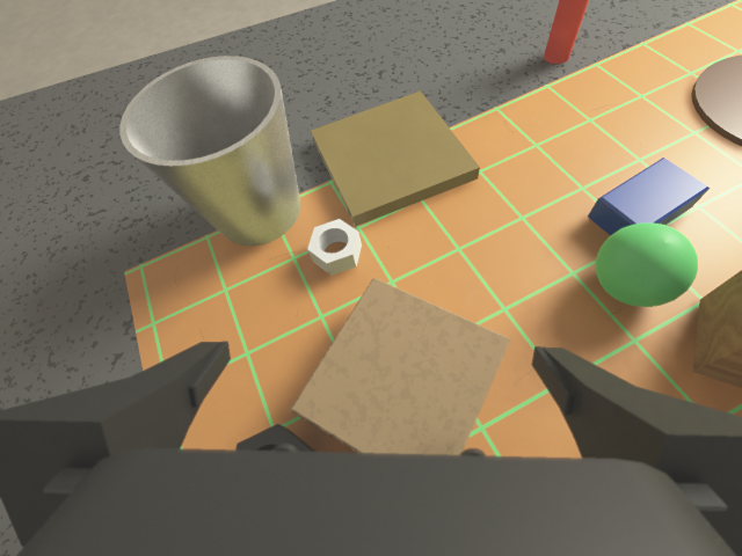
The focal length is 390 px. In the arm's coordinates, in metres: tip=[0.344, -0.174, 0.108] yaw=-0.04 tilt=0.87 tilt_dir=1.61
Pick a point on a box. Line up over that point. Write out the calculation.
Box: pixel (402, 377)
Spot straight below the gripper: (387, 380)
Offset right in the image ≈ 0.007 m
Offset up in the image ≈ 0.001 m
Image right, in the arm's axes = (cos(yaw), sin(yaw)) = (cos(-0.04), sin(-0.04)) = (0.999, -0.040)
Image up, in the arm's axes = (-sin(yaw), cos(yaw)) = (0.040, 0.999)
Move = offset right × image right + offset up × image up = 0.007 × (0.999, -0.040) + 0.001 × (0.040, 0.999) = (0.007, 0.001) m
New position = tip + move = (0.344, -0.174) + (0.007, 0.001) = (0.351, -0.173) m
Distance to move = √(0.007² + 0.001²) = 0.007 m
Lined up before moving (within 0.02 m)? 0.007 < 0.02, so yes
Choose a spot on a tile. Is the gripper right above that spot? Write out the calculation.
Tile: pixel (392, 158)
Spot straight below the gripper: (387, 380)
Offset right in the image ≈ 0.002 m
Offset up in the image ≈ 0.142 m
Image right, in the arm's axes = (cos(yaw), sin(yaw)) = (cos(-0.04), sin(-0.04)) = (0.999, -0.040)
Image up, in the arm's axes = (-sin(yaw), cos(yaw)) = (0.040, 0.999)
Move = offset right × image right + offset up × image up = 0.002 × (0.999, -0.040) + 0.142 × (0.040, 0.999) = (0.008, 0.142) m
New position = tip + move = (0.344, -0.174) + (0.008, 0.142) = (0.352, -0.032) m
Distance to move = √(0.008² + 0.142²) = 0.142 m
Lined up (within 0.02 m)? 0.142 ≥ 0.02, so no
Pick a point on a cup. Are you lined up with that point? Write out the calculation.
Cup: pixel (210, 123)
Spot straight below the gripper: (387, 380)
Offset right in the image ≈ -0.099 m
Offset up in the image ≈ 0.139 m
Image right, in the arm's axes = (cos(yaw), sin(yaw)) = (cos(-0.04), sin(-0.04)) = (0.999, -0.040)
Image up, in the arm's axes = (-sin(yaw), cos(yaw)) = (0.040, 0.999)
Move = offset right × image right + offset up × image up = -0.099 × (0.999, -0.040) + 0.139 × (0.040, 0.999) = (-0.093, 0.143) m
New position = tip + move = (0.344, -0.174) + (-0.093, 0.143) = (0.251, -0.031) m
Distance to move = √((-0.093)² + 0.143²) = 0.171 m
Lined up (within 0.02 m)? 0.171 ≥ 0.02, so no
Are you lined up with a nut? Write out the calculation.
Nut: pixel (333, 236)
Spot straight below the gripper: (387, 380)
Offset right in the image ≈ -0.032 m
Offset up in the image ≈ 0.087 m
Image right, in the arm's axes = (cos(yaw), sin(yaw)) = (cos(-0.04), sin(-0.04)) = (0.999, -0.040)
Image up, in the arm's axes = (-sin(yaw), cos(yaw)) = (0.040, 0.999)
Move = offset right × image right + offset up × image up = -0.032 × (0.999, -0.040) + 0.087 × (0.040, 0.999) = (-0.028, 0.088) m
New position = tip + move = (0.344, -0.174) + (-0.028, 0.088) = (0.316, -0.086) m
Distance to move = √((-0.028)² + 0.088²) = 0.092 m
Lined up (within 0.02 m)? 0.092 ≥ 0.02, so no
